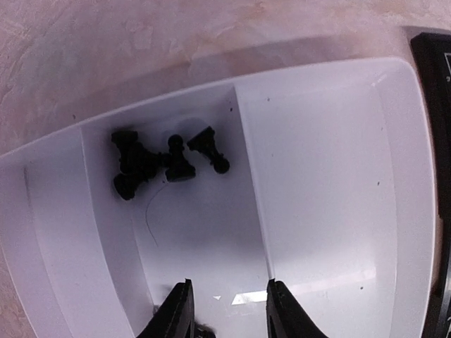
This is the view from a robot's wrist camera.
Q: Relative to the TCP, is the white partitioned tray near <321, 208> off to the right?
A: Yes
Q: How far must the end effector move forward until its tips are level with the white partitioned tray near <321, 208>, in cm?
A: 4.1
